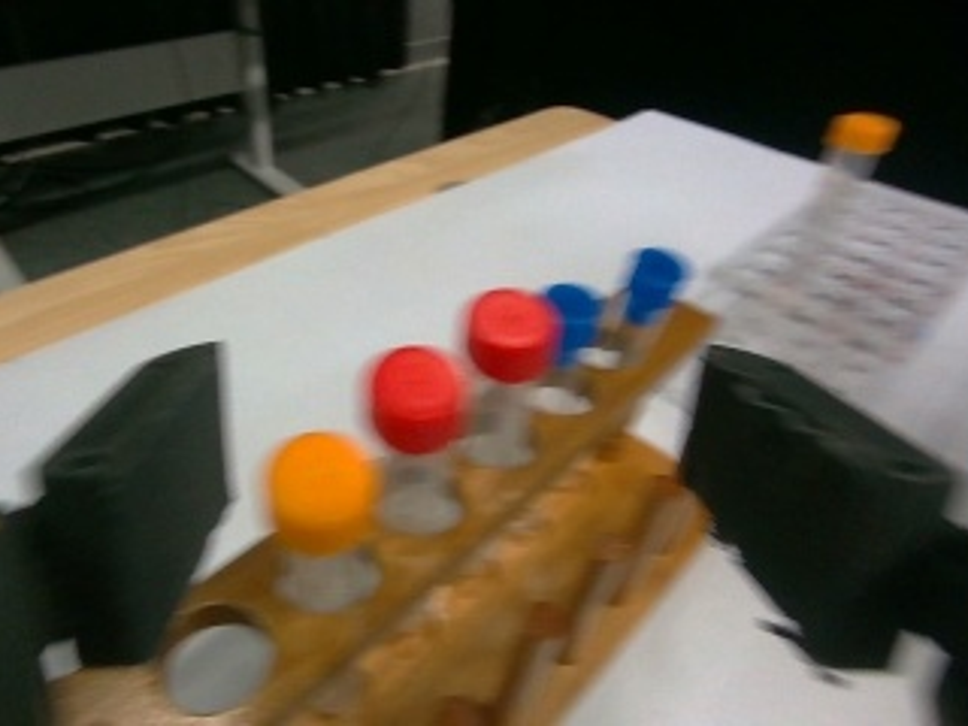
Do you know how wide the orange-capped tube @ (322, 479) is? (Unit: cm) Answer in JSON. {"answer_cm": 1.8}
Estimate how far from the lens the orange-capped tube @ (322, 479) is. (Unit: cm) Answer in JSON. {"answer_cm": 11.7}
